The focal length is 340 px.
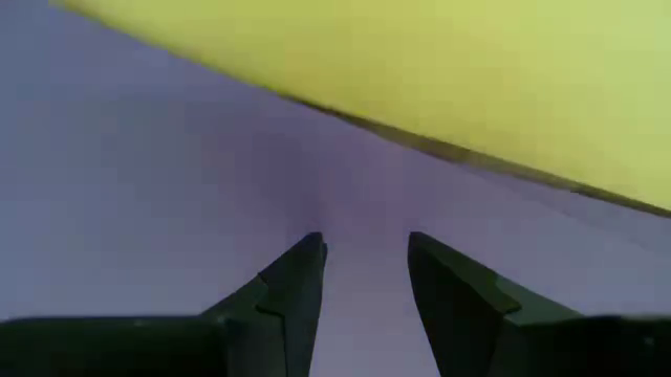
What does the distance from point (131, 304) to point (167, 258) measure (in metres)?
0.028

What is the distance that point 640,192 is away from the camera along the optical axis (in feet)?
0.425

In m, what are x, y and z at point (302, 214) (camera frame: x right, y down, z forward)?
(-0.013, 0.008, 0.125)

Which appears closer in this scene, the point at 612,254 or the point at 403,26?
the point at 403,26

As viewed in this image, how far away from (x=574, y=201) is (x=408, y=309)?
7.7cm

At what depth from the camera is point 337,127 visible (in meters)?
0.116

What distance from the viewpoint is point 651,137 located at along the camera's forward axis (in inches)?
4.79

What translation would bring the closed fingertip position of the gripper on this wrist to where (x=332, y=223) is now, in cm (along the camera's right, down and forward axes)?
(-1.2, -0.7, 1.8)

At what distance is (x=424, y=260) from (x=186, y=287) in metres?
0.096

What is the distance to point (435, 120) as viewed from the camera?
11.7 centimetres

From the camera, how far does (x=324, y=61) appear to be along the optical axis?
10.8 centimetres

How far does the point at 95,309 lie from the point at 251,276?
6.5 cm

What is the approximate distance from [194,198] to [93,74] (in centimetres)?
4.9

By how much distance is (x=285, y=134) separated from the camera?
11.5cm

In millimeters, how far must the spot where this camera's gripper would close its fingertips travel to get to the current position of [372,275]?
30

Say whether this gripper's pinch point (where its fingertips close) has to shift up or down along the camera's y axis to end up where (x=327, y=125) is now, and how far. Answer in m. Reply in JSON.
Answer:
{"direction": "up", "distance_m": 0.042}

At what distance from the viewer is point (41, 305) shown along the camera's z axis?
13.4cm

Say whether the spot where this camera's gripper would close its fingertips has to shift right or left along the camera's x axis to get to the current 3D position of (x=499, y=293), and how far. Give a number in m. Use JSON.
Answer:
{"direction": "right", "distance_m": 0.022}

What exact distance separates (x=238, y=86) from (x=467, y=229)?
0.098 meters

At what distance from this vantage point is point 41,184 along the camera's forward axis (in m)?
0.116

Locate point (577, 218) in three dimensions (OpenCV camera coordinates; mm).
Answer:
(93, 10, 131)

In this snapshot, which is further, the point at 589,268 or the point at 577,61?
the point at 589,268

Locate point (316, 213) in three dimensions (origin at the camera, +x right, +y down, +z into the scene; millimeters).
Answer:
(-8, 8, 125)

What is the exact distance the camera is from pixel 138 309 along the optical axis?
137 millimetres
